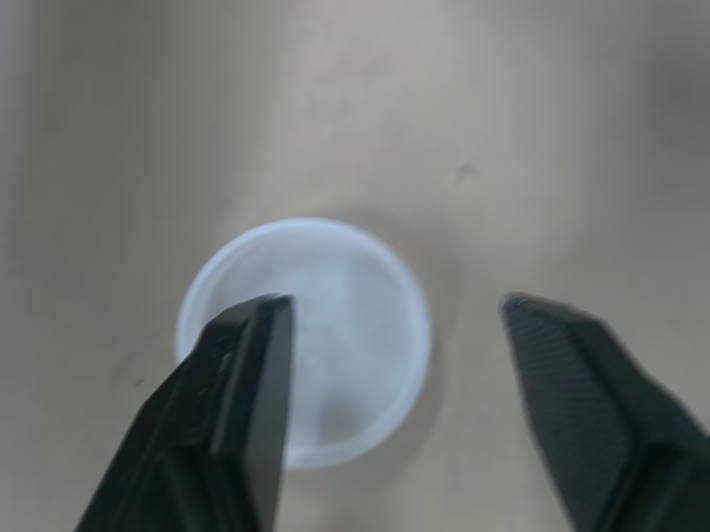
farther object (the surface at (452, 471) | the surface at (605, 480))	The surface at (452, 471)
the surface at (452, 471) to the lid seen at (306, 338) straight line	2 inches
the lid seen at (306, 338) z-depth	5 inches
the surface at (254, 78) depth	5 inches
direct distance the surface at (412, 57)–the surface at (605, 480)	5 inches
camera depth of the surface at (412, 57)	5 inches
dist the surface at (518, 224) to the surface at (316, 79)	3 inches
